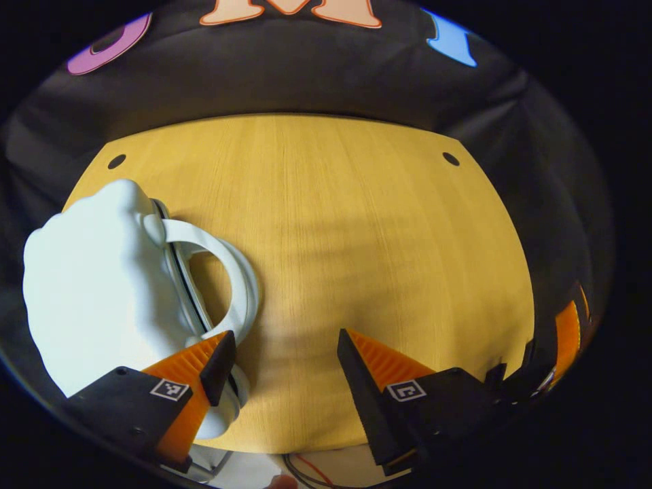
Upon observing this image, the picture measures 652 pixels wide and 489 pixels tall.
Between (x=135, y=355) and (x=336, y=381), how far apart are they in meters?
0.24

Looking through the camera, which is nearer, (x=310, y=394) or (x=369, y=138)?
(x=310, y=394)

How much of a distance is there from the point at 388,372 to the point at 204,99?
2.036ft

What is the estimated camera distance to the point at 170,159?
0.35 m

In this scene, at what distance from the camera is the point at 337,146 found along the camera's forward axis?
1.414ft

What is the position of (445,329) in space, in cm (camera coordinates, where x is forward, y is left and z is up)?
(29.5, -20.5, -15.5)

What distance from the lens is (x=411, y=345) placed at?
0.28 m

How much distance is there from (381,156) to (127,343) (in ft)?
1.79

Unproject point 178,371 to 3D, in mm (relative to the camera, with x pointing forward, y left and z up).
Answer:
(75, 73, -76)

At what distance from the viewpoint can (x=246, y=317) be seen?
201 mm

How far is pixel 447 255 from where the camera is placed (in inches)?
14.04

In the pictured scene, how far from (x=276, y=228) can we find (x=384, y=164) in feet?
0.94

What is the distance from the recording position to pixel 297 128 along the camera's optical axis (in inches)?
17.37

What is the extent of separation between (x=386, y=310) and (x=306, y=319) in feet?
0.38

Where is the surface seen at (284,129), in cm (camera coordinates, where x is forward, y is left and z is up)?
(43.4, 8.5, 30.6)

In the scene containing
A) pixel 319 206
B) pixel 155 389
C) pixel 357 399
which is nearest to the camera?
pixel 155 389

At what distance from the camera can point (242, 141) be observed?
0.40m

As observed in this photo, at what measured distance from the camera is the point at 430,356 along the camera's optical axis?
0.27 meters

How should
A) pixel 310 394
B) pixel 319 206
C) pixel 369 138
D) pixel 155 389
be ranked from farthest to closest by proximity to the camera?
pixel 369 138 > pixel 319 206 > pixel 310 394 > pixel 155 389

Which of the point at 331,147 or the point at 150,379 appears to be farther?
the point at 331,147

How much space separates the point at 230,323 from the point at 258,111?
532 mm

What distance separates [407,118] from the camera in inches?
19.22

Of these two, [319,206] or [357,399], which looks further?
[319,206]
